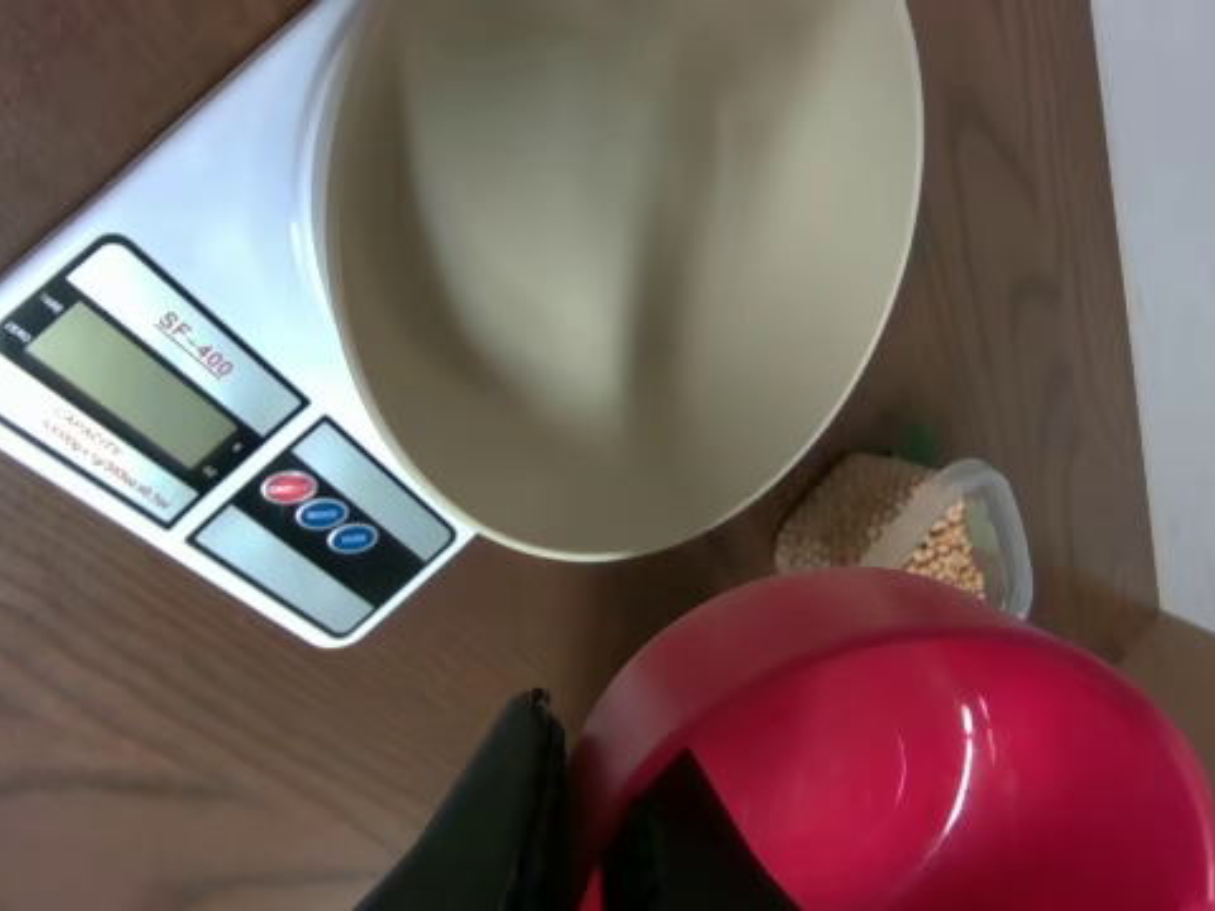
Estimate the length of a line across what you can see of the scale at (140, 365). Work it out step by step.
Physical size ≈ 15.1 cm
Opposite edges: (120, 175), (452, 554)
Size in pixels = √((452 - 120)² + (554 - 175)²) = 504 px
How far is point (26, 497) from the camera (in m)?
0.23
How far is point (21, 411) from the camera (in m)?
0.20
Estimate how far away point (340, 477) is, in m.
0.26
